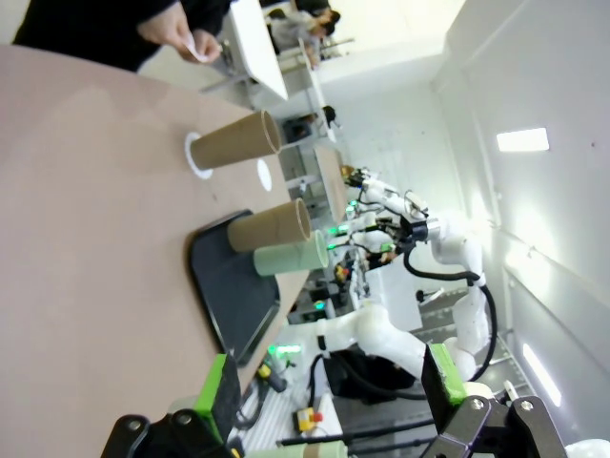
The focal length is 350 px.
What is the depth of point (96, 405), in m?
0.294
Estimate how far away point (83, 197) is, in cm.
35.4
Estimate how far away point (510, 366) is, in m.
3.558
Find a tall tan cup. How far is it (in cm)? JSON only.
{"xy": [253, 137], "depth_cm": 59.0}
